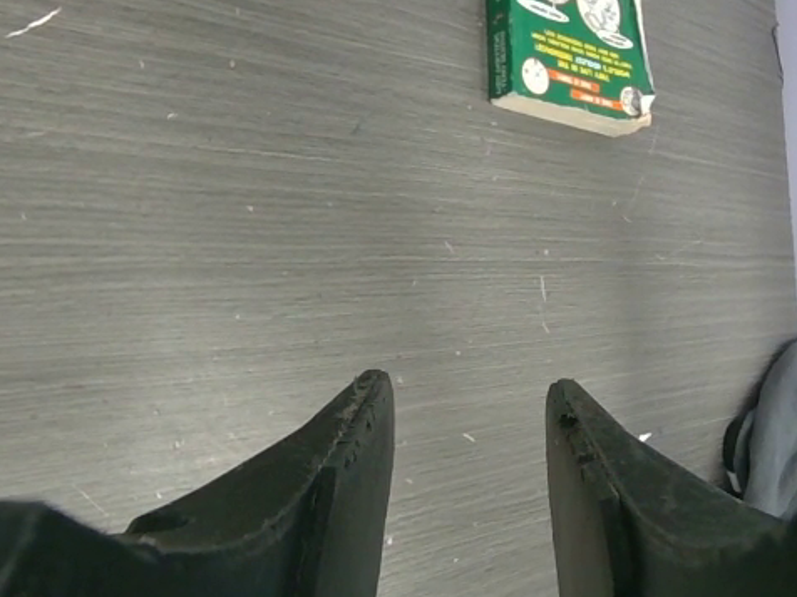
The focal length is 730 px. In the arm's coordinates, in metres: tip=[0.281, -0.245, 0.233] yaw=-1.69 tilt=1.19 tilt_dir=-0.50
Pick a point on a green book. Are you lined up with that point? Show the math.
Green book: at (570, 76)
Where the gripper would land if it went straight down: (124, 404)
Error right in the picture ≈ 0.248 m
Error up in the picture ≈ 0.218 m
Picture right, in the arm's axes = (cos(yaw), sin(yaw)) = (cos(-1.69), sin(-1.69)) = (-0.119, -0.993)
Picture up, in the arm's axes = (-sin(yaw), cos(yaw)) = (0.993, -0.119)
Move = error right · picture right + error up · picture up = 0.248 · (-0.119, -0.993) + 0.218 · (0.993, -0.119) = (0.187, -0.272) m
Target = tip + move = (0.281, -0.245) + (0.187, -0.272) = (0.468, -0.517) m
Distance to move = √(0.187² + (-0.272)²) = 0.330 m
Lined up (within 0.02 m)? 0.330 ≥ 0.02, so no
